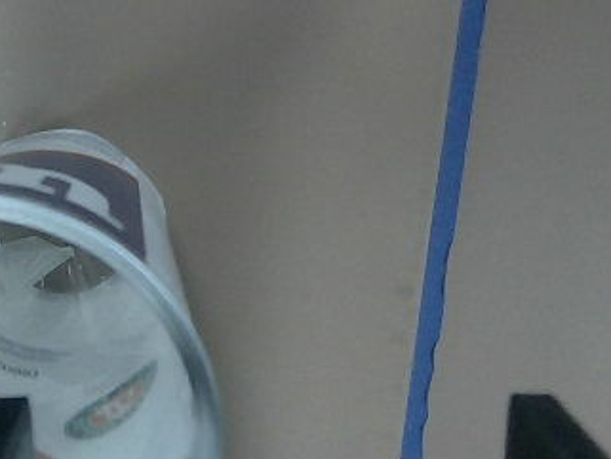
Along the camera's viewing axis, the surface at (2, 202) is 14.8 centimeters out.
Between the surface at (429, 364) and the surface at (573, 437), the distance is 23.5 centimeters.
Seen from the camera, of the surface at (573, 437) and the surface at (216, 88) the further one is the surface at (216, 88).
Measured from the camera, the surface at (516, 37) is 35.2 centimeters away.
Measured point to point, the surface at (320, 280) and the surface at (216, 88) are 8.6 centimeters apart.
